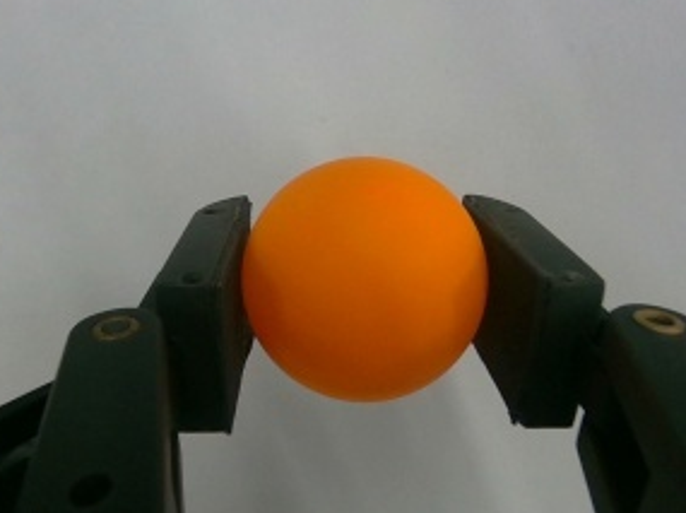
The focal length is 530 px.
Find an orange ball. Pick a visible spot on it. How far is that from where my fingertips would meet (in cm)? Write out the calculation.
Where the fingertips would meet: pixel (360, 280), depth ≈ 11.2 cm
Orange ball: pixel (364, 263), depth ≈ 8.3 cm
Ahead = object depth − fingertip depth = 8.3 − 11.2 = -2.9 cm
Right of the fingertips ≈ -0.2 cm
Down from the fingertips ≈ -0.4 cm
Straight-line distance = √(ahead² + right² + down²) = √((-2.9)² + (-0.2)² + (-0.4)²) = 2.9 cm
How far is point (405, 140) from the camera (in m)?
0.158
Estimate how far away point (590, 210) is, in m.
0.154
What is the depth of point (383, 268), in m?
0.083
